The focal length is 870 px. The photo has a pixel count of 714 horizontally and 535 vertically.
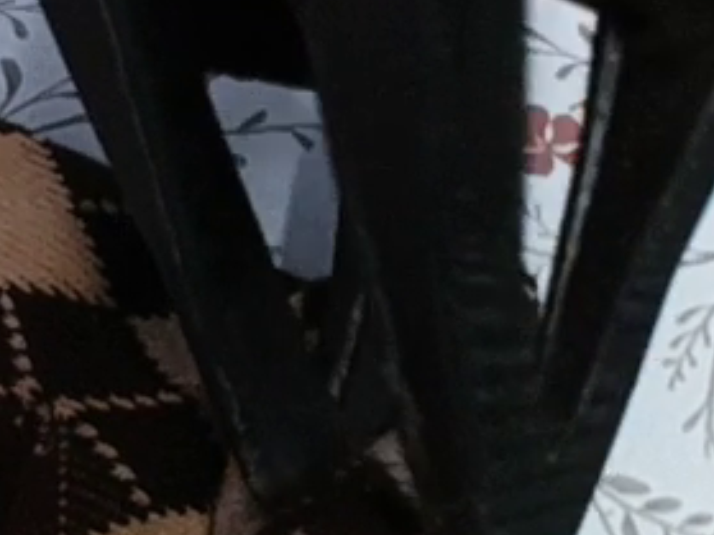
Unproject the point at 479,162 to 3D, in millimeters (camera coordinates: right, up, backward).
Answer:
(9, 8, -64)

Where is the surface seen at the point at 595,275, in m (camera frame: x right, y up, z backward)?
(0.024, -0.001, -0.086)

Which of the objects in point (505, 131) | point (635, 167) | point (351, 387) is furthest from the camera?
point (351, 387)

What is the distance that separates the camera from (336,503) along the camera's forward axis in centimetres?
9.4

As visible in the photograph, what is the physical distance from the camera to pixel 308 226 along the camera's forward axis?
0.488 feet

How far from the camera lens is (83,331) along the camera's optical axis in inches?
4.71

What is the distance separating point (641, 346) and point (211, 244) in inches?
1.93

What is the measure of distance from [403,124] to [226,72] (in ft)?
0.156

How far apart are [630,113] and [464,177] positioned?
3.2 centimetres

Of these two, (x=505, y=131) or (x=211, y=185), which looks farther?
(x=211, y=185)

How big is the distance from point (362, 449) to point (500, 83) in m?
0.058

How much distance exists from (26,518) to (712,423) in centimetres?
10.8

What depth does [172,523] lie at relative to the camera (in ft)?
0.346

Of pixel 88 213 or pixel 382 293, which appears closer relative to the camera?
pixel 382 293

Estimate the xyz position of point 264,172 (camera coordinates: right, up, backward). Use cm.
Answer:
(-1.6, 1.7, -15.3)

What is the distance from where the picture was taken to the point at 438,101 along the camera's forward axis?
62 millimetres

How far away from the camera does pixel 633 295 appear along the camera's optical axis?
8.5cm

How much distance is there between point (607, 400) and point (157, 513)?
0.188 ft

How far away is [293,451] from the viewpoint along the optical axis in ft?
0.334

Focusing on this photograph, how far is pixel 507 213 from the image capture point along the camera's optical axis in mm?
67

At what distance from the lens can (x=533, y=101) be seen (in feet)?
0.569

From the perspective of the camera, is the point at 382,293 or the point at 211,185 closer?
the point at 382,293

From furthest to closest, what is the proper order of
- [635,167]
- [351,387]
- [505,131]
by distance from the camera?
[351,387] → [635,167] → [505,131]
